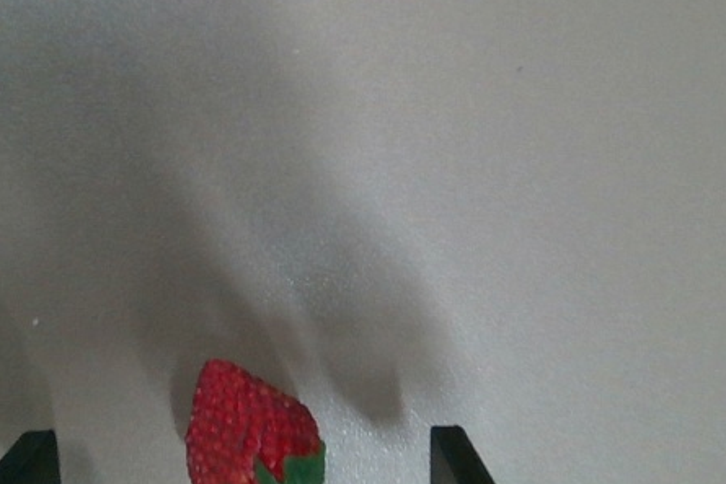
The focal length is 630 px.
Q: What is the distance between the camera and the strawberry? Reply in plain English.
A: About 13.6 centimetres.
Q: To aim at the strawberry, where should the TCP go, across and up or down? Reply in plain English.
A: 0.3 centimetres to the right and 1.5 centimetres up, roughly.
